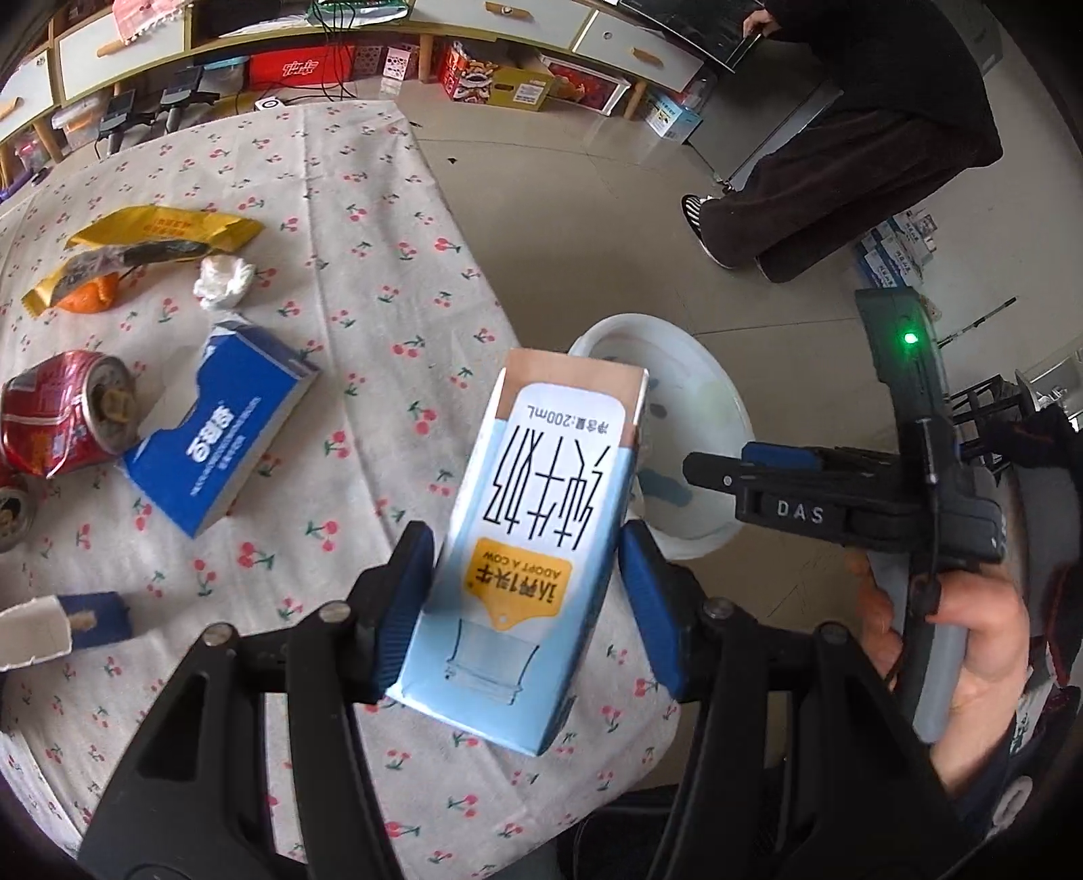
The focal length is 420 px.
Query: What would the coordinates of the crumpled tissue be in the camera's reference frame (x forward, y left, z up), in centimeters?
Result: (16.8, 15.8, 7.6)
